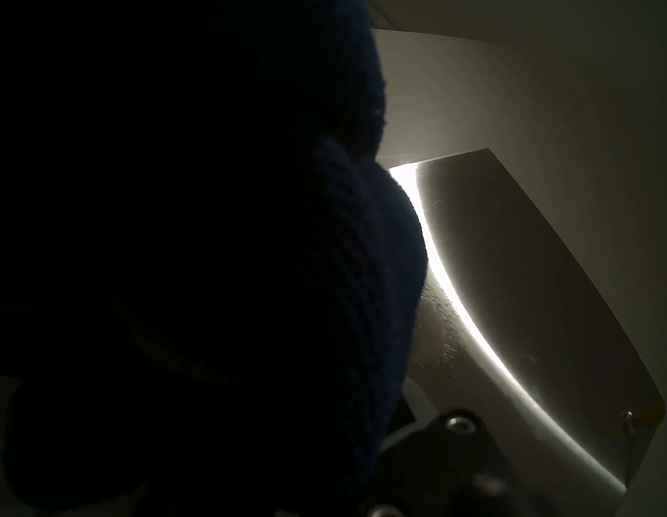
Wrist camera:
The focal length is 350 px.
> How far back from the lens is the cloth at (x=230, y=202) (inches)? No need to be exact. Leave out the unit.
2
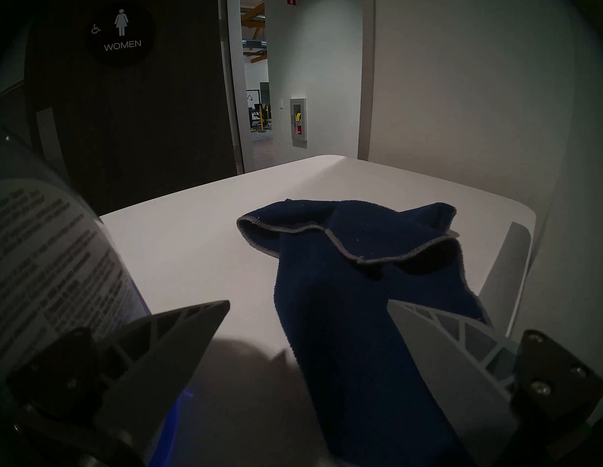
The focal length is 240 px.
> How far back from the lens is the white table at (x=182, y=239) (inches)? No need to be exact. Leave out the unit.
11
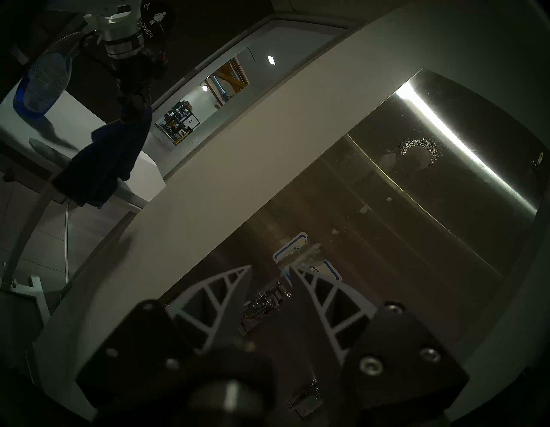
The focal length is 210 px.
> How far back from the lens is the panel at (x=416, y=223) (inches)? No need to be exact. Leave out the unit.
10
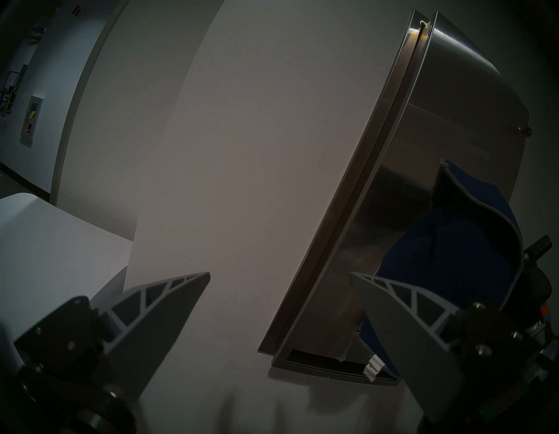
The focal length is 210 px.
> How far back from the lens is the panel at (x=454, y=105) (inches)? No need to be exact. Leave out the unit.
11
